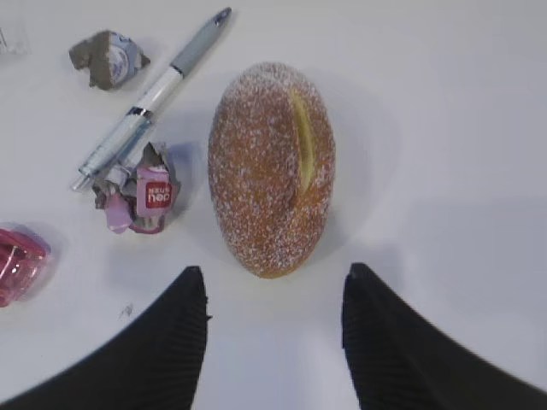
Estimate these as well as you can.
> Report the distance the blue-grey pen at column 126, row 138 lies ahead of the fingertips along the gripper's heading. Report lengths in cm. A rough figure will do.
14
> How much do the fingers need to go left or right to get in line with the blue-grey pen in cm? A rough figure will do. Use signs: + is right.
-8
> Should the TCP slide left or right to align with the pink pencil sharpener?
left
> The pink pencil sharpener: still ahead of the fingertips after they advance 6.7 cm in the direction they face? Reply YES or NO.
YES
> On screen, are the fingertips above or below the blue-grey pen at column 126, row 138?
below
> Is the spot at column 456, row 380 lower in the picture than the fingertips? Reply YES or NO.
YES
